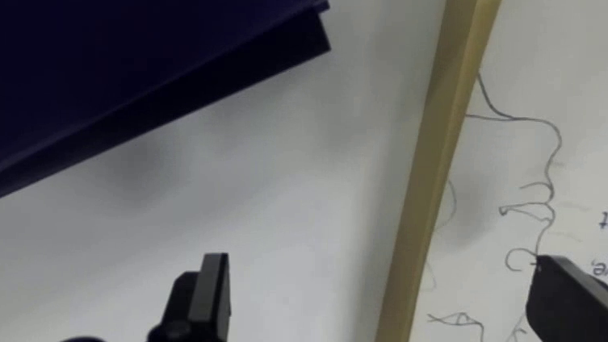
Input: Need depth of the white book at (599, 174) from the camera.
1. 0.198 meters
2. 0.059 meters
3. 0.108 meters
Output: 1
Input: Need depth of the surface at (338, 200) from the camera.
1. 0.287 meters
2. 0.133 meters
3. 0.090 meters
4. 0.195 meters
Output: 4
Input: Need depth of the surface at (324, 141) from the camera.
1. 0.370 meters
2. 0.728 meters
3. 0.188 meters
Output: 3
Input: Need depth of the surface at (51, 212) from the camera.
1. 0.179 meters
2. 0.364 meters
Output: 1
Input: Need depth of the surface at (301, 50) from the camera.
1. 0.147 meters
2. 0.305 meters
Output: 1
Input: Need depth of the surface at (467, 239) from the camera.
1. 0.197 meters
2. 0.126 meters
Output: 1
